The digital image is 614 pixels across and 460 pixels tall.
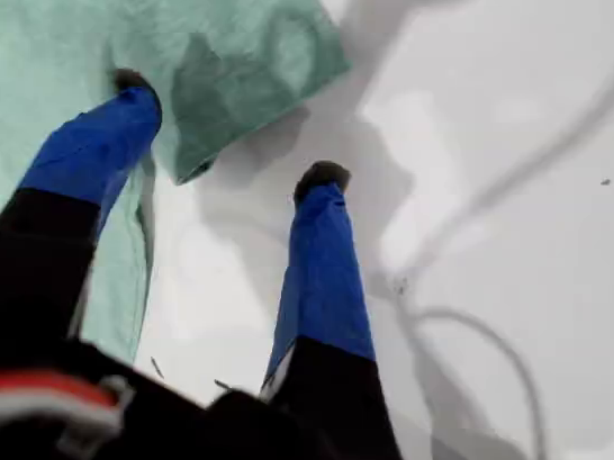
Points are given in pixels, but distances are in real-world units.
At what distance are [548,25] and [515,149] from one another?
4.3 centimetres

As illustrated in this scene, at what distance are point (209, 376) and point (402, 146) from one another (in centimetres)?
16.7

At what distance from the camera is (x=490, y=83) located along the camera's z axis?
20.4 centimetres

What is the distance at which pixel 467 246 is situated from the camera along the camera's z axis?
0.734 ft

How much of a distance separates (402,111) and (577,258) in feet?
0.28

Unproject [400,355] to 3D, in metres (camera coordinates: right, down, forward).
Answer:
(0.042, 0.057, 0.250)

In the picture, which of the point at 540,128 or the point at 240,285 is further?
the point at 240,285

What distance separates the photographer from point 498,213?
0.706 feet

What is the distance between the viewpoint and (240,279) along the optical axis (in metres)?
0.28

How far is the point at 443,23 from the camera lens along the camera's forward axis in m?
0.20

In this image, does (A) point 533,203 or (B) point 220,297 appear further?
(B) point 220,297

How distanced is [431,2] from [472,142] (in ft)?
0.18

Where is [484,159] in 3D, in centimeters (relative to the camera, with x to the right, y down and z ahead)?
(6.8, -2.7, 21.2)

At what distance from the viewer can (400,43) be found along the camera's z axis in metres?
0.21

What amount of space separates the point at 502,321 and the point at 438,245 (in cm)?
3.9

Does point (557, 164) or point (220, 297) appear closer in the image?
point (557, 164)

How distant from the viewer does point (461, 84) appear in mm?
208

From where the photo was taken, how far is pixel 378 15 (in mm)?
212

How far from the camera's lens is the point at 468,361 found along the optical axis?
236mm

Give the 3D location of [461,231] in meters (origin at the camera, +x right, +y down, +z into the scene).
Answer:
(0.062, 0.000, 0.223)

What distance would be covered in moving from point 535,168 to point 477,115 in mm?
29
